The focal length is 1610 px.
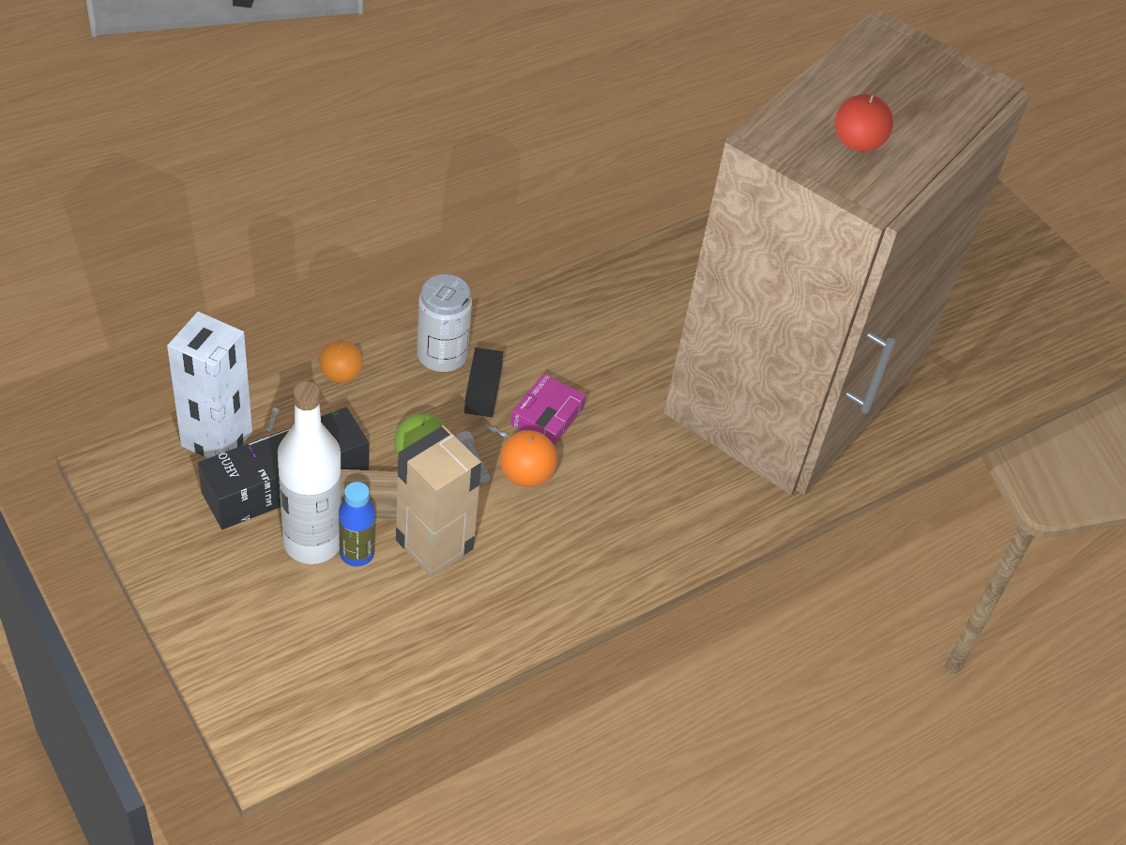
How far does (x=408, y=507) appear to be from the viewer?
2.04 meters

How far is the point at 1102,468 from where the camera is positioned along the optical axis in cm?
259.8

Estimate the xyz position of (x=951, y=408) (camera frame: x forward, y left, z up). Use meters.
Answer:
(2.368, -0.569, 0.020)

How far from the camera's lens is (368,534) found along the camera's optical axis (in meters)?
2.05

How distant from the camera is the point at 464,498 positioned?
79.33 inches

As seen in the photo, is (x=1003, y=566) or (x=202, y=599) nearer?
(x=202, y=599)

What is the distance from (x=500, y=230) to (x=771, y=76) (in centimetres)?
87.4

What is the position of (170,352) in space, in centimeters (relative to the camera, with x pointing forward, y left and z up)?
(204.0, 49.6, 8.8)

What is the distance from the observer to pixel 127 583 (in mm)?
2045

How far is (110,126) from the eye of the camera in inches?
140.11

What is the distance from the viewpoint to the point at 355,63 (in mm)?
3775

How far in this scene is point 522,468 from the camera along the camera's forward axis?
2.15 meters

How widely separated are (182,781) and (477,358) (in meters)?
0.88

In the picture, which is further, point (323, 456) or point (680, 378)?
point (680, 378)

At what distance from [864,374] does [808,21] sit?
2.15m

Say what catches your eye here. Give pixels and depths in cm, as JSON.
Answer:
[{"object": "box", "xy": [548, 408], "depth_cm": 225.6}]

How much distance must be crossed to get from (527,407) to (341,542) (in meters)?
0.34

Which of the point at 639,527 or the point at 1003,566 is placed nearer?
the point at 639,527
